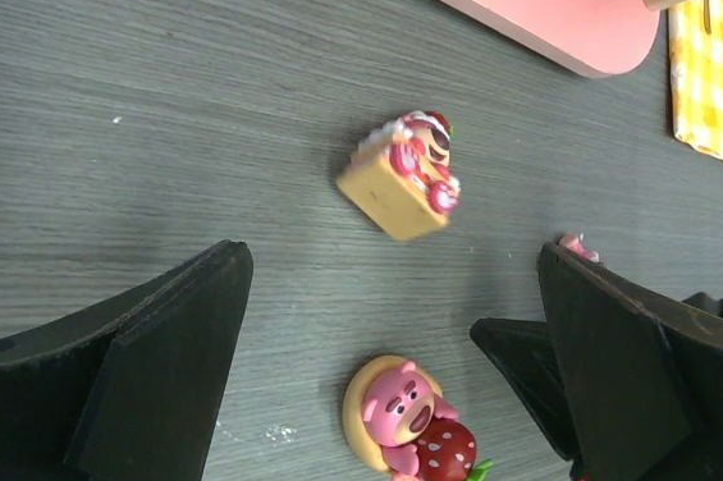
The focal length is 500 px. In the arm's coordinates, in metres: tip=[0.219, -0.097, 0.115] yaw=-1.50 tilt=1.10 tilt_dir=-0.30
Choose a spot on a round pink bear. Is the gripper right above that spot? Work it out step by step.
Round pink bear: pixel (401, 403)
Going straight down, the gripper lands at: (262, 245)
Error right in the picture ≈ 0.055 m
Error up in the picture ≈ -0.073 m
Picture right, in the arm's axes = (cos(yaw), sin(yaw)) = (cos(-1.50), sin(-1.50)) = (0.071, -0.997)
Picture up, in the arm's axes = (-sin(yaw), cos(yaw)) = (0.997, 0.071)
Move = error right × picture right + error up × picture up = 0.055 × (0.071, -0.997) + (-0.073) × (0.997, 0.071) = (-0.069, -0.060) m
New position = tip + move = (0.219, -0.097) + (-0.069, -0.060) = (0.150, -0.157) m
Distance to move = √((-0.069)² + (-0.060)²) = 0.091 m
Lined up (within 0.02 m)? 0.091 ≥ 0.02, so no
